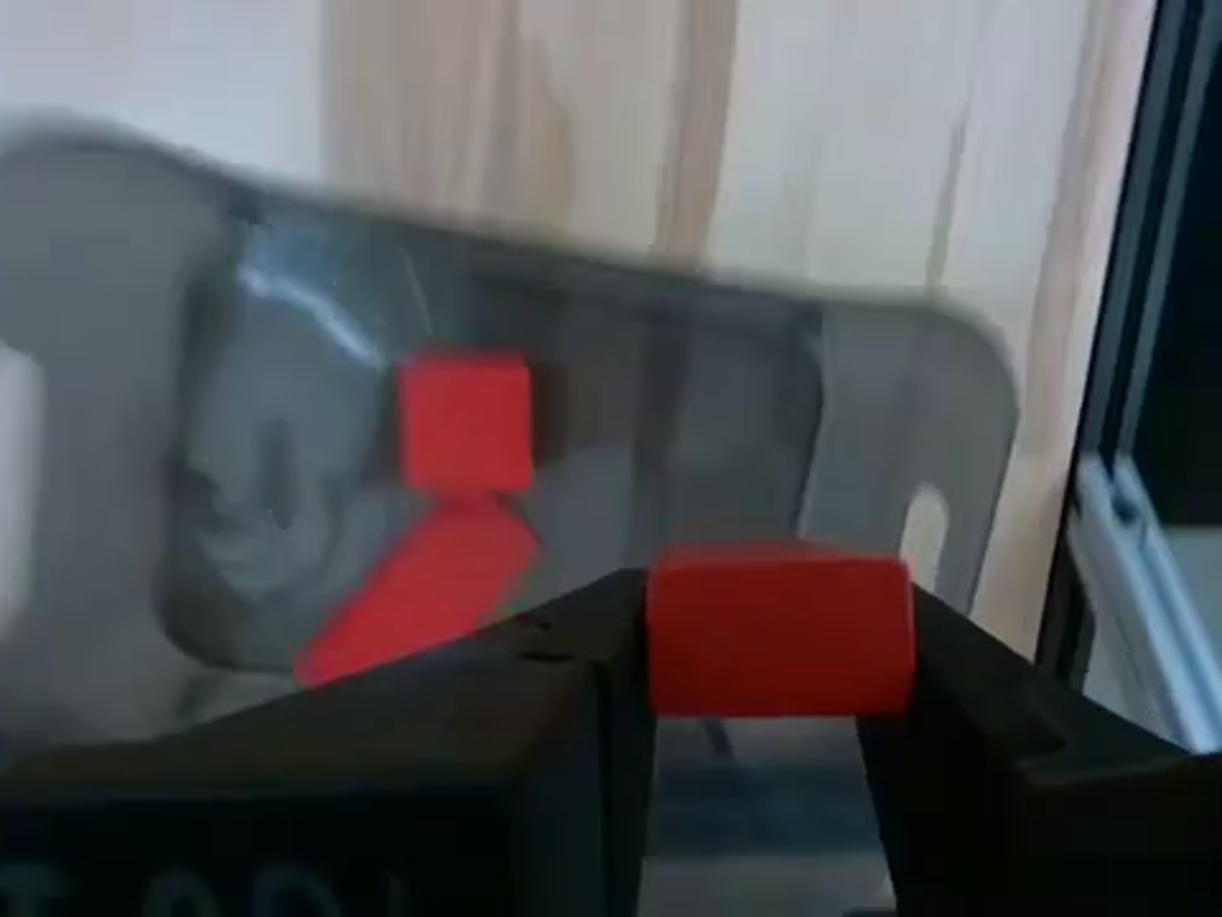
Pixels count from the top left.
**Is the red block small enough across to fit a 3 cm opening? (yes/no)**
Yes.

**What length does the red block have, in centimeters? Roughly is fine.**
3

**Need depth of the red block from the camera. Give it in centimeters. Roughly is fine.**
8

